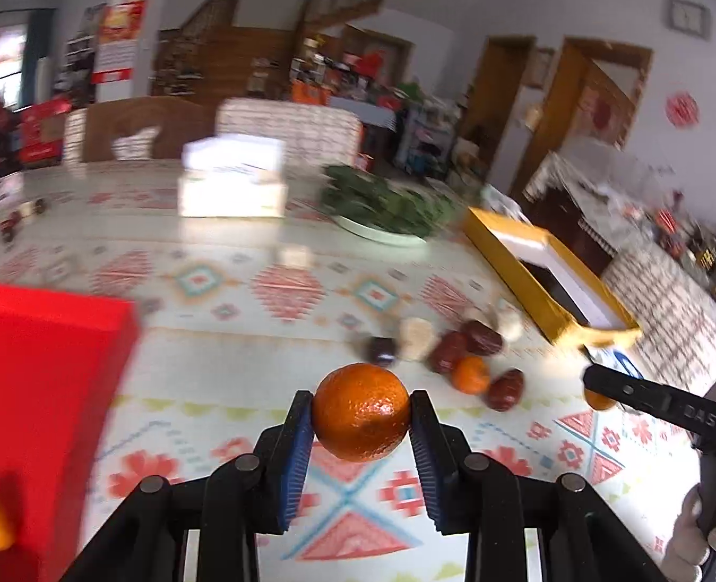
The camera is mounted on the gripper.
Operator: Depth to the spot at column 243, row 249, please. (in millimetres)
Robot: 363mm.
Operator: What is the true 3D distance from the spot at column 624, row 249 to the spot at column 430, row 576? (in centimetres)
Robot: 86.8cm.
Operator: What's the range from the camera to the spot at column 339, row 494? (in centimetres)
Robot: 17.2cm.
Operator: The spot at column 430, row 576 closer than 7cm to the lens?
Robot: No.
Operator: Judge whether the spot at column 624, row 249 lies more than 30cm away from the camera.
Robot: Yes.
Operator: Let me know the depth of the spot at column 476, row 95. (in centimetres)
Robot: 321.7cm.
